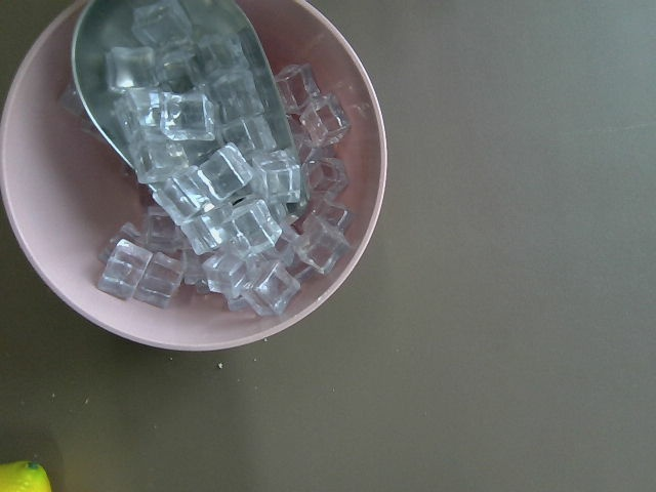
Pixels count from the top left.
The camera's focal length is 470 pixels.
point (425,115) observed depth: 34 cm
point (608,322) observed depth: 35 cm
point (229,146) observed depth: 25 cm
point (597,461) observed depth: 35 cm
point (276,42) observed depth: 29 cm
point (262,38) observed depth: 29 cm
